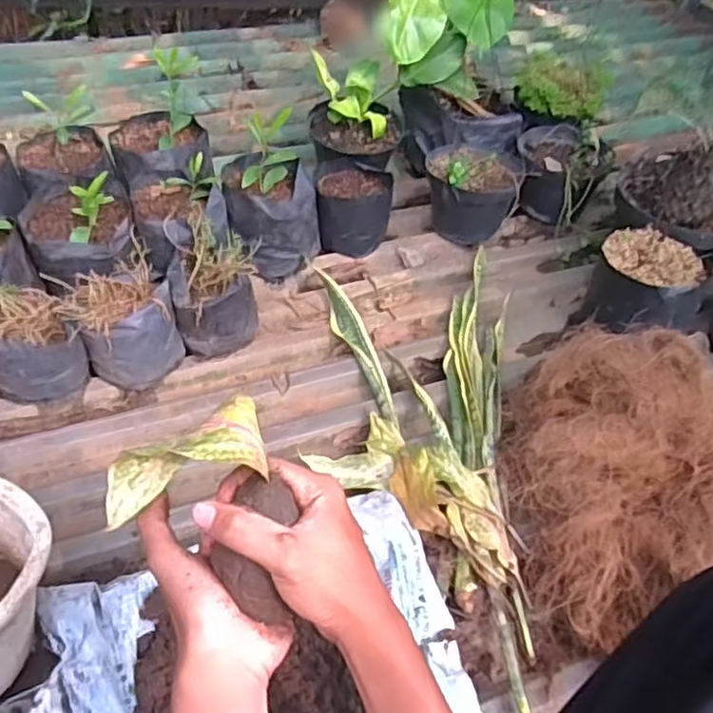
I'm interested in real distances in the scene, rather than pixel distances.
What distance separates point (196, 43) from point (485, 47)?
0.852 m

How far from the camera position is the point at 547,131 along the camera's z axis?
4.064 ft

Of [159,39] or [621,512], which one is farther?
[159,39]

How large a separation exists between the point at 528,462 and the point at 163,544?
19.33 inches

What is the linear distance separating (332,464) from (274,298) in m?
0.316

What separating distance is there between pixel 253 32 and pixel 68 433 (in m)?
1.220

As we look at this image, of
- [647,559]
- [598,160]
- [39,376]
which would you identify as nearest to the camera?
[647,559]

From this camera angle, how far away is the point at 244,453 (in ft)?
1.228

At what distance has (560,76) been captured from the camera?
1.283 meters

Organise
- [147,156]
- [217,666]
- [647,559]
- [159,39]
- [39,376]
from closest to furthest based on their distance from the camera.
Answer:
1. [217,666]
2. [647,559]
3. [39,376]
4. [147,156]
5. [159,39]

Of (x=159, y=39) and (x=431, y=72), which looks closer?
(x=431, y=72)

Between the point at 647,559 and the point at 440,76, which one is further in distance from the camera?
the point at 440,76

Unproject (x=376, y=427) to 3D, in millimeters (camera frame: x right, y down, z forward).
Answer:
(27, 95, 902)

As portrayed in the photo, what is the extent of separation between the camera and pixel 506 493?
2.749ft

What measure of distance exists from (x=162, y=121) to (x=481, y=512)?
2.672ft

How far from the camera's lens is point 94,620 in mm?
673

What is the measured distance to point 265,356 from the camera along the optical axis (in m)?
1.011

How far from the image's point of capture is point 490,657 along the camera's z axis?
72.9 centimetres

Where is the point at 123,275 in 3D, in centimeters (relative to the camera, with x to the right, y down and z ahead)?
(-33.1, -11.5, 95.6)

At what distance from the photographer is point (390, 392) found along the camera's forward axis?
958 millimetres

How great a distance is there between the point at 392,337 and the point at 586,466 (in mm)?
379

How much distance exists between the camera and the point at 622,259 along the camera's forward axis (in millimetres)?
975

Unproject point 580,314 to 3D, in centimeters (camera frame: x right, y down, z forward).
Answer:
(34.8, -6.6, 104.7)
